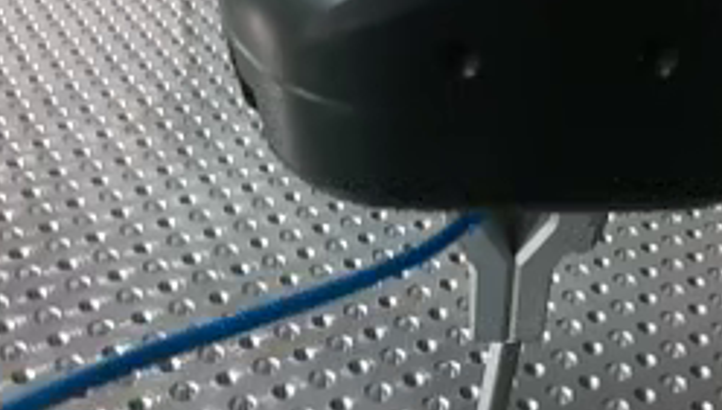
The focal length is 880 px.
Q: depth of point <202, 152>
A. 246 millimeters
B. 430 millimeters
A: B
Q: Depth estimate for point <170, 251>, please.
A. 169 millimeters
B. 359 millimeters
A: B
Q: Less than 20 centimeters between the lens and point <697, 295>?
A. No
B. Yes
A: A
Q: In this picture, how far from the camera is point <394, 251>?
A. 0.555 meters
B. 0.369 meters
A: B
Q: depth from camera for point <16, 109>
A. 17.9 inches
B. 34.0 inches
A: A
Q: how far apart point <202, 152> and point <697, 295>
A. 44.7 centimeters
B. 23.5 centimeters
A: B
